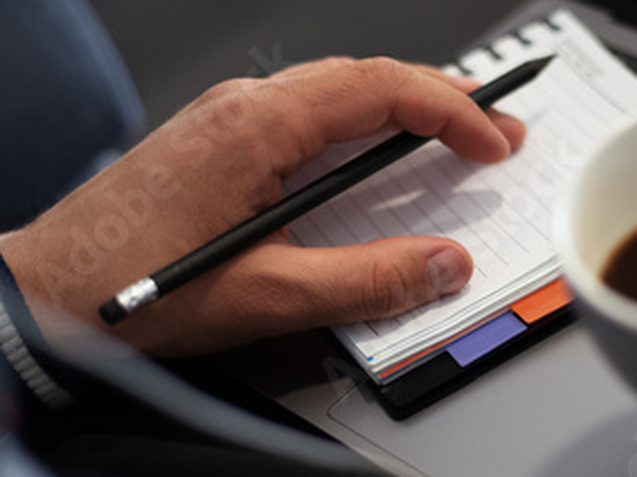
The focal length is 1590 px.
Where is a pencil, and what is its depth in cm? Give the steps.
Position in the image: (293, 205)
Endpoints: (100, 313), (550, 57)
Span in the image = sqrt((550 - 100)^2 + (313 - 57)^2) = 518 px
Physical span ≈ 15.2 cm
Depth = focal length * physical span / span in the image = 1590 * 15.2 / 518 = 46.7 cm
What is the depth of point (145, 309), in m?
0.464
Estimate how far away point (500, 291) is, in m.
0.464
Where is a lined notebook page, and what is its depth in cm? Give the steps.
Position in the image: (480, 192)
Endpoints: (341, 336), (606, 52)
Span in the image = sqrt((606 - 341)^2 + (336 - 52)^2) = 388 px
Physical span ≈ 12.2 cm
Depth = focal length * physical span / span in the image = 1590 * 12.2 / 388 = 50.0 cm
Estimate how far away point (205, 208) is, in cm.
46.9
